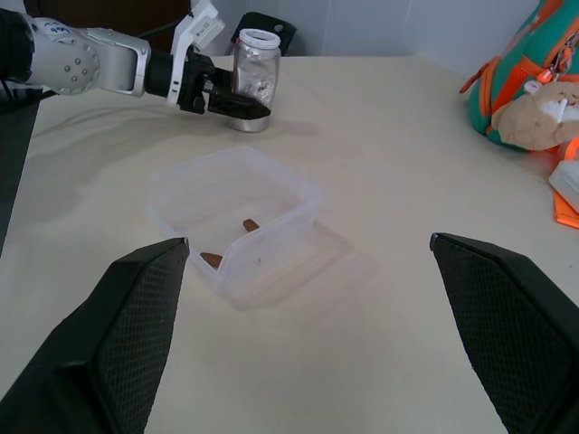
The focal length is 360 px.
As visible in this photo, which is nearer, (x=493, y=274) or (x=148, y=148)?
(x=493, y=274)

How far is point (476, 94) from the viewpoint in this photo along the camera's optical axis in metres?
0.56

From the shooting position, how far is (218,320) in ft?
0.79

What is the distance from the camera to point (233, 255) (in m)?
0.26

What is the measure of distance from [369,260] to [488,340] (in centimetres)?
23.3

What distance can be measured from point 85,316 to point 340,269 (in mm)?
249

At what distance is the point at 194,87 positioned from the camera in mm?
398

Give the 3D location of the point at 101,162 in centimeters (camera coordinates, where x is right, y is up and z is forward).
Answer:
(-19.6, 5.6, 37.8)

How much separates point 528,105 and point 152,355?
0.51 m

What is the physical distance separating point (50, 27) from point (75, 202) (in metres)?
0.16

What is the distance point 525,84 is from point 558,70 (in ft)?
0.19

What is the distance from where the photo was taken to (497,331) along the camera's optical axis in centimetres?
7.3

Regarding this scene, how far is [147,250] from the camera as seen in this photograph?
0.08 metres

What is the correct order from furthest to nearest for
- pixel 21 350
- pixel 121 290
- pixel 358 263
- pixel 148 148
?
1. pixel 148 148
2. pixel 358 263
3. pixel 21 350
4. pixel 121 290

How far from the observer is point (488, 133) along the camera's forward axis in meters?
0.53

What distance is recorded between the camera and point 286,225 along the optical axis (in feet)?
0.98

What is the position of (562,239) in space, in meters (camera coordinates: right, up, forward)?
(0.282, -0.025, 0.360)

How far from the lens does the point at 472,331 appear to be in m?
0.08

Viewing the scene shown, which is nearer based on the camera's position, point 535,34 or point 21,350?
point 21,350

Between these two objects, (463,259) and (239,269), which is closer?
(463,259)

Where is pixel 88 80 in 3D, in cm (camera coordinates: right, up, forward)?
(-19.4, 13.2, 34.8)

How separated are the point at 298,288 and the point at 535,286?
215 millimetres

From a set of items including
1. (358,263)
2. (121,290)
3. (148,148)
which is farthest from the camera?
(148,148)
